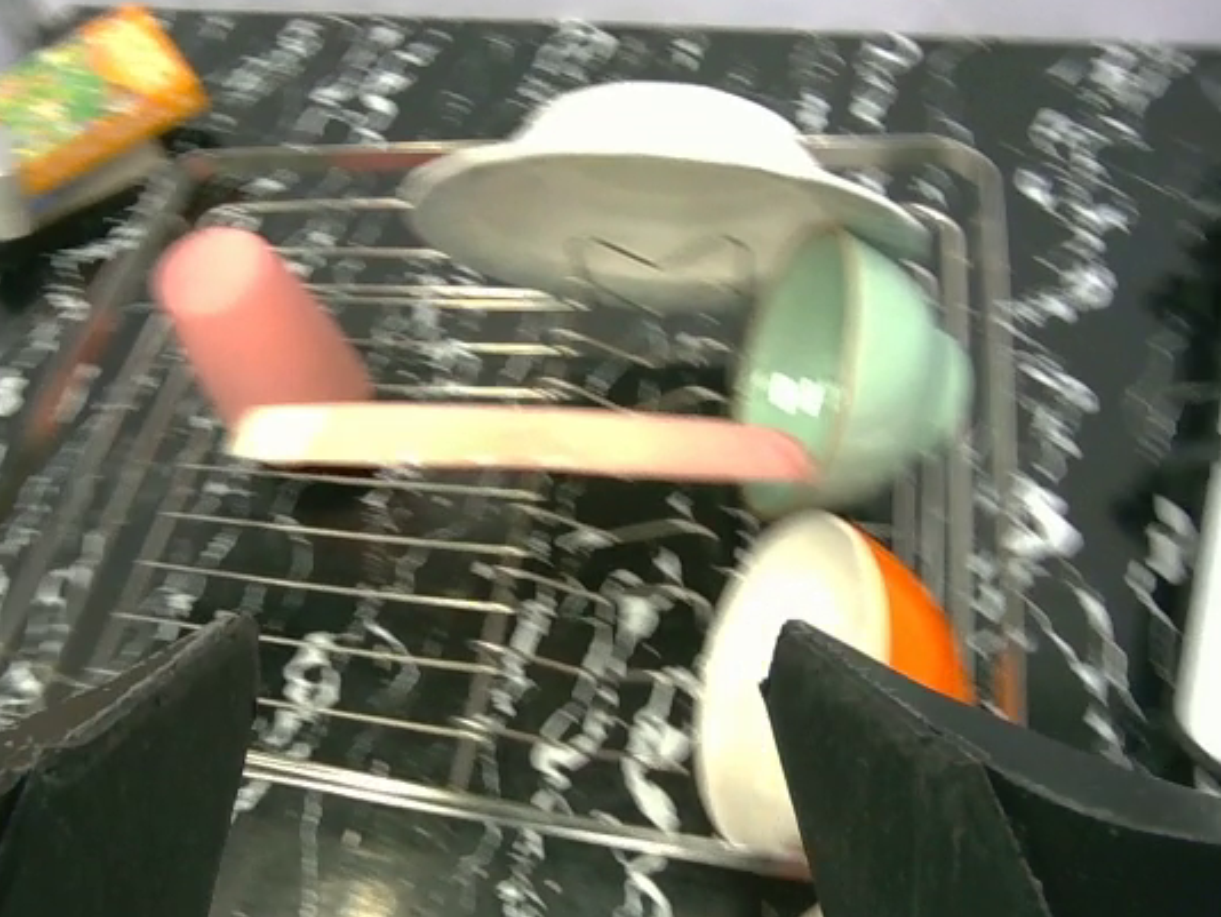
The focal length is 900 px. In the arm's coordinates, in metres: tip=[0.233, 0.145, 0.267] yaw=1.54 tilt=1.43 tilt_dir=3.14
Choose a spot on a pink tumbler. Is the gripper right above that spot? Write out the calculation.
Pink tumbler: at (259, 337)
Spot straight below the gripper: (644, 900)
Gap right in the picture ~ -0.148 m
Gap up in the picture ~ 0.234 m
Picture right, in the arm's axes = (cos(yaw), sin(yaw)) = (cos(1.54), sin(1.54)) = (0.031, 1.000)
Picture up, in the arm's axes = (-sin(yaw), cos(yaw)) = (-1.000, 0.031)
Move = gap right * picture right + gap up * picture up = -0.148 * (0.031, 1.000) + 0.234 * (-1.000, 0.031) = (-0.239, -0.141) m
Goal = tip + move = (0.233, 0.145) + (-0.239, -0.141) = (-0.006, 0.004) m
Length of the move = sqrt((-0.239)**2 + (-0.141)**2) = 0.277 m
Lined up (within 0.02 m)? 0.277 >= 0.02, so no
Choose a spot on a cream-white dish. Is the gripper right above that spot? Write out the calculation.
Cream-white dish: at (655, 195)
Spot straight below the gripper: (644, 900)
Gap right in the picture ~ 0.039 m
Gap up in the picture ~ 0.261 m
Picture right, in the arm's axes = (cos(yaw), sin(yaw)) = (cos(1.54), sin(1.54)) = (0.031, 1.000)
Picture up, in the arm's axes = (-sin(yaw), cos(yaw)) = (-1.000, 0.031)
Move = gap right * picture right + gap up * picture up = 0.039 * (0.031, 1.000) + 0.261 * (-1.000, 0.031) = (-0.260, 0.047) m
Goal = tip + move = (0.233, 0.145) + (-0.260, 0.047) = (-0.027, 0.192) m
Length of the move = sqrt((-0.260)**2 + 0.047**2) = 0.264 m
Lined up (within 0.02 m)? 0.264 >= 0.02, so no
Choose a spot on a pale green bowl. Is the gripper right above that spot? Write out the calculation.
Pale green bowl: at (854, 371)
Spot straight below the gripper: (644, 900)
Gap right in the picture ~ 0.099 m
Gap up in the picture ~ 0.151 m
Picture right, in the arm's axes = (cos(yaw), sin(yaw)) = (cos(1.54), sin(1.54)) = (0.031, 1.000)
Picture up, in the arm's axes = (-sin(yaw), cos(yaw)) = (-1.000, 0.031)
Move = gap right * picture right + gap up * picture up = 0.099 * (0.031, 1.000) + 0.151 * (-1.000, 0.031) = (-0.148, 0.104) m
Goal = tip + move = (0.233, 0.145) + (-0.148, 0.104) = (0.085, 0.249) m
Length of the move = sqrt((-0.148)**2 + 0.104**2) = 0.181 m
Lined up (within 0.02 m)? 0.181 >= 0.02, so no
